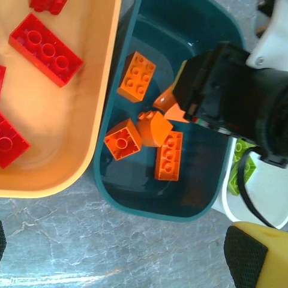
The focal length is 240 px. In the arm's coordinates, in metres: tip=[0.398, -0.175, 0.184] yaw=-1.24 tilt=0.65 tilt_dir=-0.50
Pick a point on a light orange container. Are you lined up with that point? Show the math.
Light orange container: pixel (72, 168)
Where the gripper would land if lowered straight down: (48, 185)
Gap right in the picture ≈ 0.022 m
Gap up in the picture ≈ 0.012 m
Picture right, in the arm's axes = (cos(yaw), sin(yaw)) = (cos(-1.24), sin(-1.24)) = (0.325, -0.946)
Picture up, in the arm's axes = (-sin(yaw), cos(yaw)) = (0.946, 0.325)
Move = gap right × picture right + gap up × picture up = 0.022 × (0.325, -0.946) + 0.012 × (0.946, 0.325) = (0.019, -0.017) m
Target = tip + move = (0.398, -0.175) + (0.019, -0.017) = (0.417, -0.192) m
Length of the move = √(0.019² + (-0.017)²) = 0.025 m
Lined up (within 0.02 m)? 0.025 ≥ 0.02, so no
